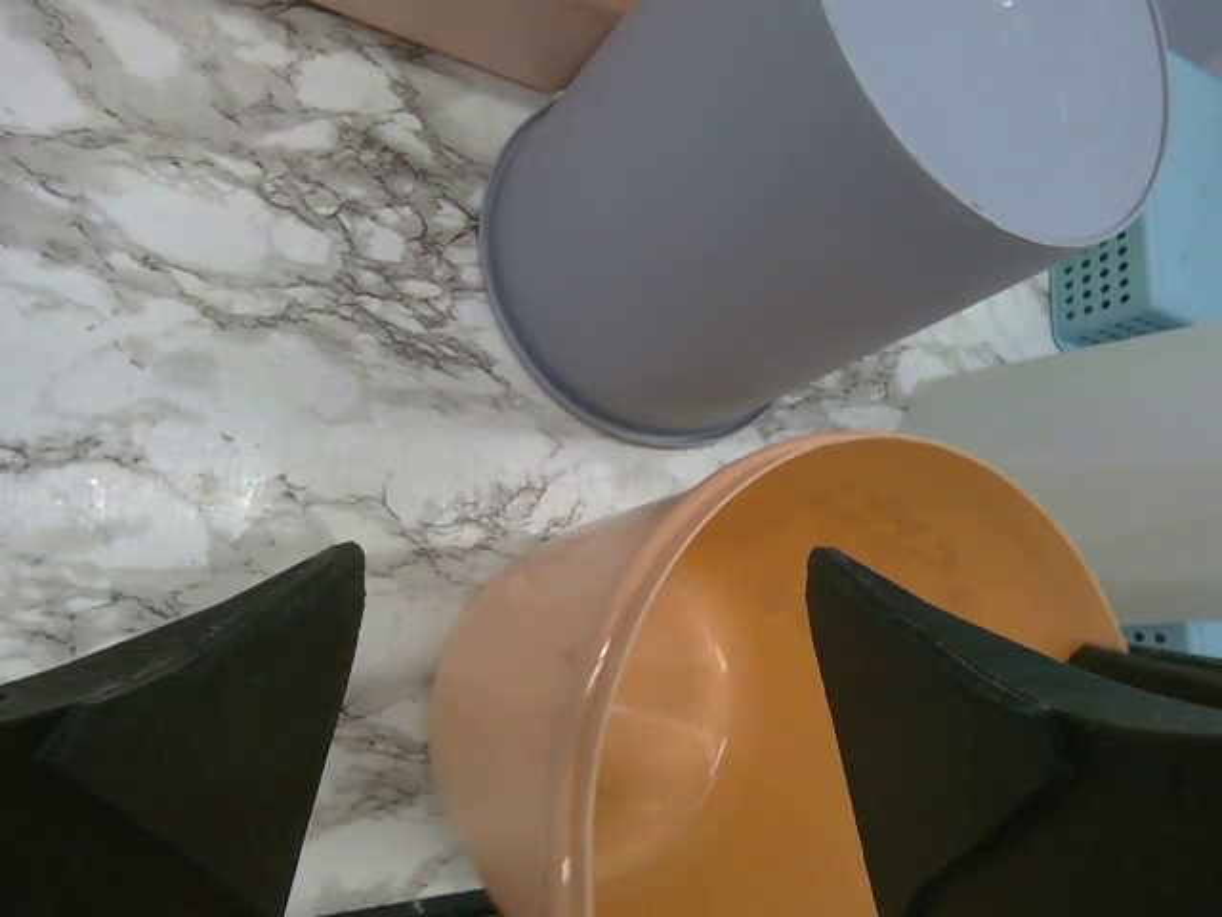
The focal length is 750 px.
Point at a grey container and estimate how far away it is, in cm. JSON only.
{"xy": [770, 186], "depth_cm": 27.2}
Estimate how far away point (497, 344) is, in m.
0.454
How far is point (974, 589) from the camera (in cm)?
31.1
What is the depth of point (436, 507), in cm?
42.5
